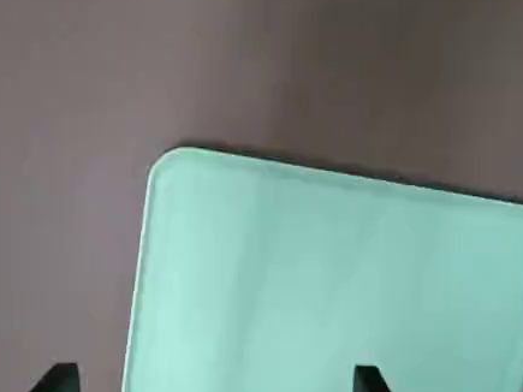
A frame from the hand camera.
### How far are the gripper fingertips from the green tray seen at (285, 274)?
27.4 centimetres

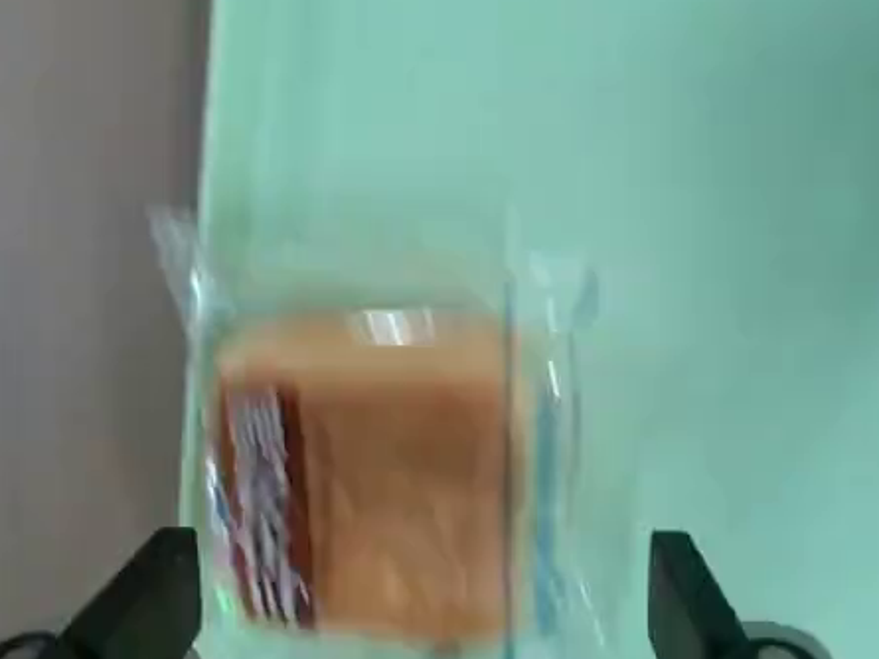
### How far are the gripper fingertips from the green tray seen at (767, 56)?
14.6 centimetres

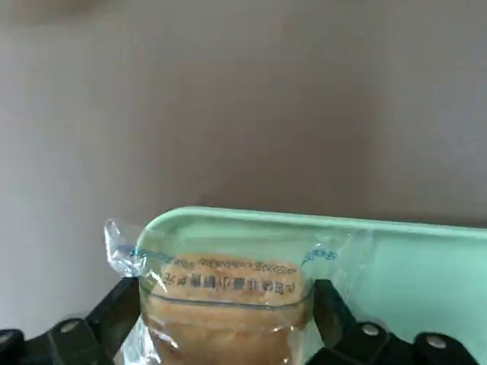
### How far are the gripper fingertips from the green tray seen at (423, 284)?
10.1 centimetres

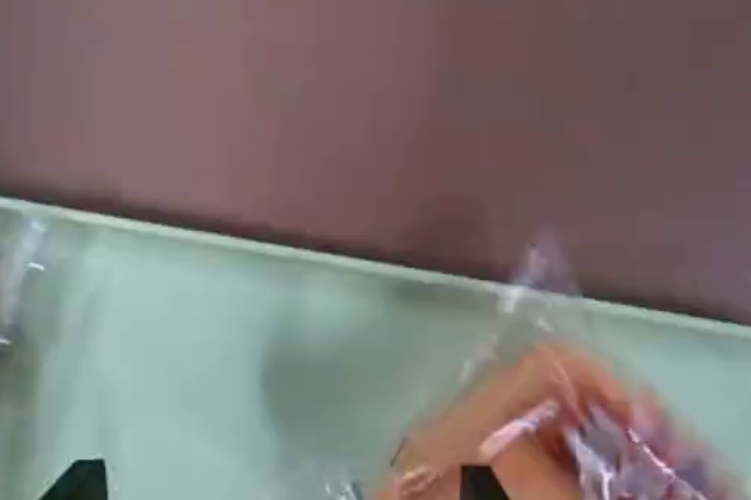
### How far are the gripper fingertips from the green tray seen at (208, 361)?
5.9 centimetres

